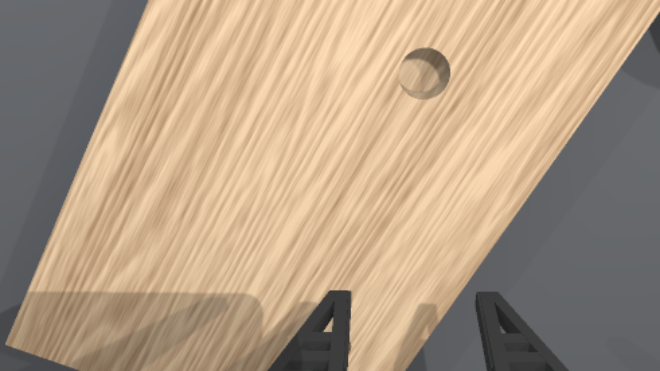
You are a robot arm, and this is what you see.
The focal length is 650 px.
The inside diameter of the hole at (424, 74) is 15 millimeters.
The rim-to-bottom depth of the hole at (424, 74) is 8 millimeters.
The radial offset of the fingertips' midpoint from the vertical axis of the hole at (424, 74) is 48 millimeters.
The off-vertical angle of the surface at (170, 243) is 90°.
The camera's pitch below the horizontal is 67°.
